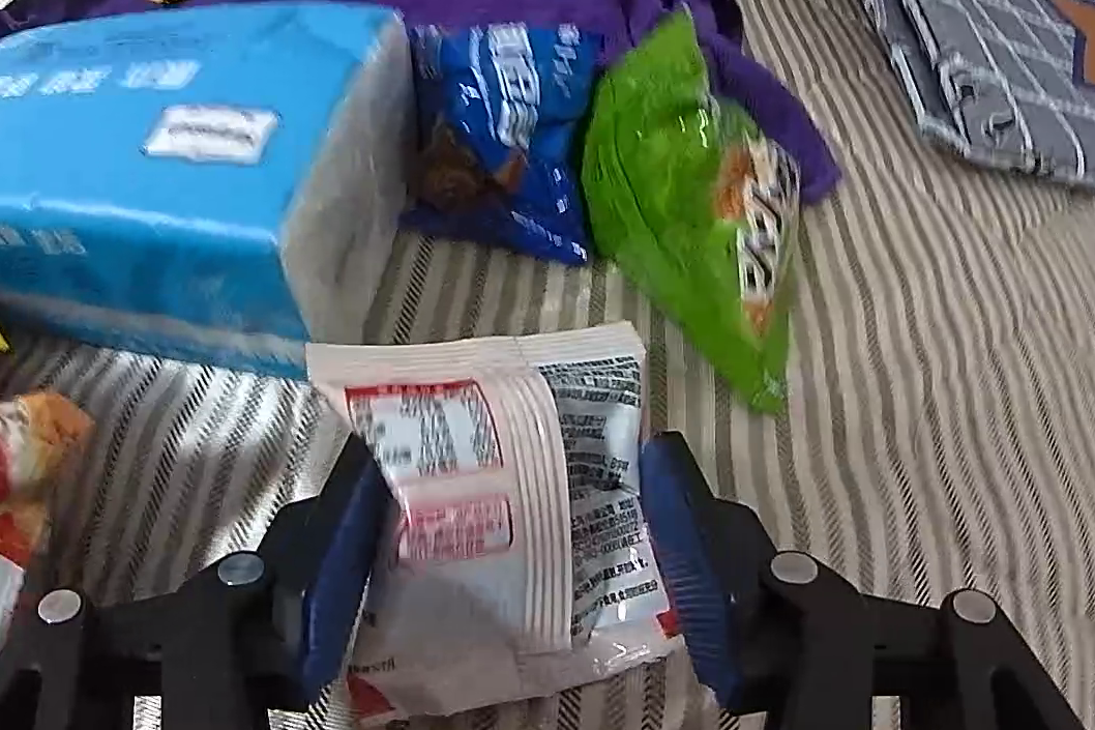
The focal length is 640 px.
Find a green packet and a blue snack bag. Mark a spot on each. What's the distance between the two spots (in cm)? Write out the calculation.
Green packet: pixel (689, 194), depth ≈ 13.5 cm
Blue snack bag: pixel (505, 90), depth ≈ 15.5 cm
Difference in the image plane ≈ 5.0 cm
Depth difference = 15.5 − 13.5 = 2.0 cm
Distance = √(difference in the image plane² + depth difference²) = √(5.0² + 2.0²) = 5.4 cm
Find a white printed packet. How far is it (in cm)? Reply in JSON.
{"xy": [516, 581], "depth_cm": 10.2}
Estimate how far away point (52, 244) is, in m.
0.108
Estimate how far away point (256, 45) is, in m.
0.131
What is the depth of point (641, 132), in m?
0.135
